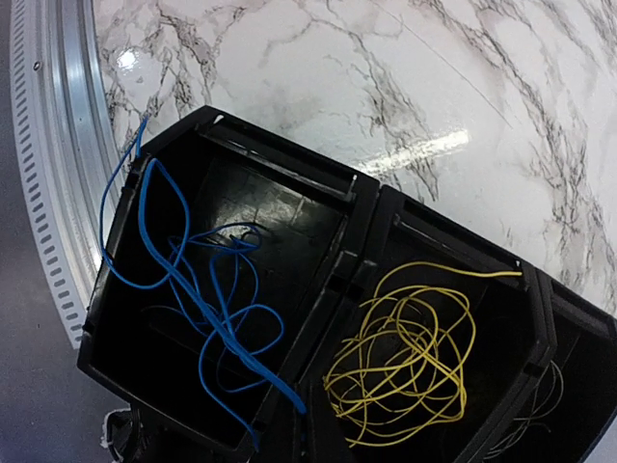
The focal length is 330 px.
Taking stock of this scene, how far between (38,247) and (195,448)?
0.763 feet

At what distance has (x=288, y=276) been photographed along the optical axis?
0.23m

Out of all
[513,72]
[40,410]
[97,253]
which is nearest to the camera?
[513,72]

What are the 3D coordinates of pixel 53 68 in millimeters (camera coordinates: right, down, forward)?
(-241, -156, 236)

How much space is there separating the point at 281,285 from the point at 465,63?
0.21 m

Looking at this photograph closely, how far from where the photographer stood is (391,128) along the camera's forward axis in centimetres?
21.6

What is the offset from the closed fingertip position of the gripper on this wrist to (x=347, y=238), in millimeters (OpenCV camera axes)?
(20, -47, 57)

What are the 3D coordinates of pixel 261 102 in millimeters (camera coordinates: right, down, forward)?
(-27, -88, 221)

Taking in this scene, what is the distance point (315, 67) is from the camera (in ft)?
0.71

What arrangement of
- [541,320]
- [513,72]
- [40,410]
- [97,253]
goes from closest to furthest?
[541,320] → [513,72] → [97,253] → [40,410]

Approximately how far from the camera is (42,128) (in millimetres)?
241

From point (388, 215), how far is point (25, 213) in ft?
1.07

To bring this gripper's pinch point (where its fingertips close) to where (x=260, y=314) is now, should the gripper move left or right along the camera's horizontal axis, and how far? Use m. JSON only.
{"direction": "left", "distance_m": 0.029}

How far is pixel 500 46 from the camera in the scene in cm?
20.3

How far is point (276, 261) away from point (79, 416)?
28.6 cm

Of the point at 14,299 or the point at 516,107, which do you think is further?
the point at 14,299

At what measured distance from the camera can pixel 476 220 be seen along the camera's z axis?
0.21 m

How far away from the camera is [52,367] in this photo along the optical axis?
0.26m

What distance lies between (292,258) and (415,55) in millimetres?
172

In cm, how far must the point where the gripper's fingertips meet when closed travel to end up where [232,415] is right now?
12.0

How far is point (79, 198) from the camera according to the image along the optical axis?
24.2 cm

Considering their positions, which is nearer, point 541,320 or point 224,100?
point 541,320

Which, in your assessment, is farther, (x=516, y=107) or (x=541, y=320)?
(x=516, y=107)

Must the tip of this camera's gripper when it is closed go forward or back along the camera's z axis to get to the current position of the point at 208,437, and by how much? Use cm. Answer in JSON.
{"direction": "forward", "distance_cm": 6.6}

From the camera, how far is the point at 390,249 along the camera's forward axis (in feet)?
0.72

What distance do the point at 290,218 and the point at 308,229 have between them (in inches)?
0.54

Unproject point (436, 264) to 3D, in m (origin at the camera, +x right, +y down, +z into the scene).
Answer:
(0.085, 0.022, 0.196)
